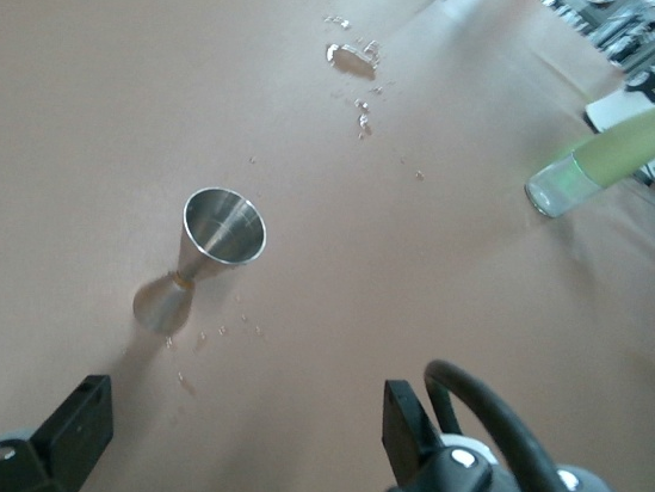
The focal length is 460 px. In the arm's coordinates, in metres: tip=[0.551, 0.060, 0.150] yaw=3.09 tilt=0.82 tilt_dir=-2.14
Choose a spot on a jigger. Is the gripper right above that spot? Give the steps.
Jigger: pixel (223, 228)
Where the gripper would land: (143, 460)
Gap right in the image ≈ 0.007 m
Gap up in the image ≈ 0.111 m
Image right, in the arm's axes = (cos(yaw), sin(yaw)) = (cos(3.09), sin(3.09)) = (-0.999, 0.052)
Image up, in the arm's axes = (-sin(yaw), cos(yaw)) = (-0.052, -0.999)
Move = gap right * image right + gap up * image up = 0.007 * (-0.999, 0.052) + 0.111 * (-0.052, -0.999) = (-0.013, -0.111) m
Target = tip + move = (0.551, 0.060) + (-0.013, -0.111) = (0.538, -0.051) m
Distance to move = sqrt((-0.013)^2 + (-0.111)^2) = 0.112 m
Lined up (within 0.02 m)? 0.112 >= 0.02, so no
